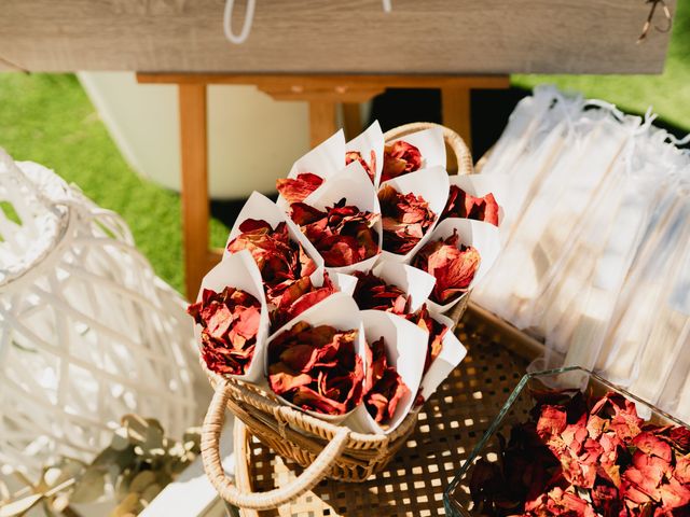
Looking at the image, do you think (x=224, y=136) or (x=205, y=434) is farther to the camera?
(x=224, y=136)

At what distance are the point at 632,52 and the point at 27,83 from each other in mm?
1903

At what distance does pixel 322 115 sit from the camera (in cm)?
137

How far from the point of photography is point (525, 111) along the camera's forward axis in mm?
1255

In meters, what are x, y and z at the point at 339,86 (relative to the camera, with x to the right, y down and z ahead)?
(-0.01, -0.34, 1.31)

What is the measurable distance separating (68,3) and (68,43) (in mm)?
79

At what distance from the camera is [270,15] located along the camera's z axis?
48.1 inches

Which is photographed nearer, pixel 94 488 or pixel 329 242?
pixel 329 242

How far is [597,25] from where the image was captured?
1185 millimetres

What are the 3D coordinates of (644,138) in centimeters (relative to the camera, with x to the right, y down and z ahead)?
(51, -21, 114)

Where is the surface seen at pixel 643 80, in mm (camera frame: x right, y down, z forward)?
(915, -548, 2049)

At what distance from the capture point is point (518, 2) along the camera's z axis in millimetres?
1169

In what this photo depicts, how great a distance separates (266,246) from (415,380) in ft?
0.72

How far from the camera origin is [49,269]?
0.87m

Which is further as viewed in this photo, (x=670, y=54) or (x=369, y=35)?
(x=670, y=54)

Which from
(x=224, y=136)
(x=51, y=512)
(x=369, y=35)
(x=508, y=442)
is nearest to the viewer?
(x=508, y=442)

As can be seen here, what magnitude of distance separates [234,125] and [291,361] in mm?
1123

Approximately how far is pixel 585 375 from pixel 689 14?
5.84 feet

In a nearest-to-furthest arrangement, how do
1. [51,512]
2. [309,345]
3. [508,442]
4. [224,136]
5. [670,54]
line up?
1. [309,345]
2. [508,442]
3. [51,512]
4. [224,136]
5. [670,54]

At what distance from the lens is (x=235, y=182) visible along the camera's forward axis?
1887 millimetres

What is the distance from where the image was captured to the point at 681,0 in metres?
2.16

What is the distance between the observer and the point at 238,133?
5.64 ft

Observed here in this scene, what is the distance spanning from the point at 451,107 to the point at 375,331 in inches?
32.0
